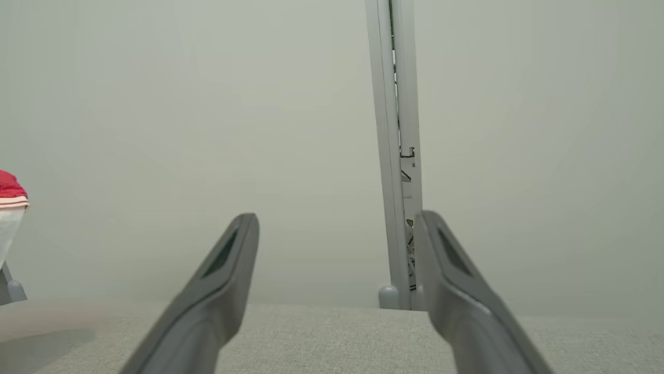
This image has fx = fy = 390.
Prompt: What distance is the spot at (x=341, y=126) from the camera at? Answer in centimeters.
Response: 65.5 cm

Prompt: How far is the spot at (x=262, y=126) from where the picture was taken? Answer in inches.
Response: 27.1 in

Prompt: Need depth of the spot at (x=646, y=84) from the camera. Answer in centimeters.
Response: 52.5 cm

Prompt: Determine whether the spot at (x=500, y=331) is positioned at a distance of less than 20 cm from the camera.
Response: Yep

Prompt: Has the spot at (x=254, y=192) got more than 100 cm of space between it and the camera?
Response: Nope

